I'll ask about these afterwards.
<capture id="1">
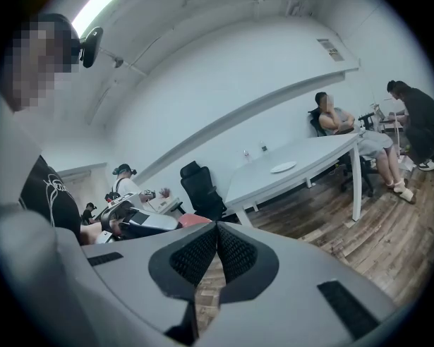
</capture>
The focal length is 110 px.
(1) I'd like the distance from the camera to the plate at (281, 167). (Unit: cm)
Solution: 64 cm
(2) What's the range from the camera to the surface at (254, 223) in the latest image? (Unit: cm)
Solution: 135 cm
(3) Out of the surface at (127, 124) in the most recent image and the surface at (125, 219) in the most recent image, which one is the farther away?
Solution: The surface at (127, 124) in the most recent image
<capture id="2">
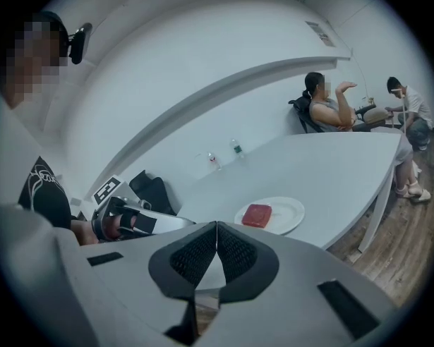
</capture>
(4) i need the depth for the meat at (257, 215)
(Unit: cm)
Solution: 24 cm
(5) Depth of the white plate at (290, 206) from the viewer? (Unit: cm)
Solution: 22 cm
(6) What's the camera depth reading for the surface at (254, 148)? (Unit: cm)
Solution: 103 cm
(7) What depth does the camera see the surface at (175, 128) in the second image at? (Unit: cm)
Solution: 98 cm
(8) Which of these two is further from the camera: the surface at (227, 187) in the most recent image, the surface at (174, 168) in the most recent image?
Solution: The surface at (174, 168) in the most recent image
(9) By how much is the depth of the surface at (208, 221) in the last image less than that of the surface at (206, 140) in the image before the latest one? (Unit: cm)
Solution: 114 cm
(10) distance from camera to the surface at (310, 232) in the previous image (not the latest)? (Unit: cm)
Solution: 74 cm
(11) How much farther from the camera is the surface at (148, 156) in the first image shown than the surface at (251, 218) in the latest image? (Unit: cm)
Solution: 137 cm
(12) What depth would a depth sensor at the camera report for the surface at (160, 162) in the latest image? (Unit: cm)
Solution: 106 cm
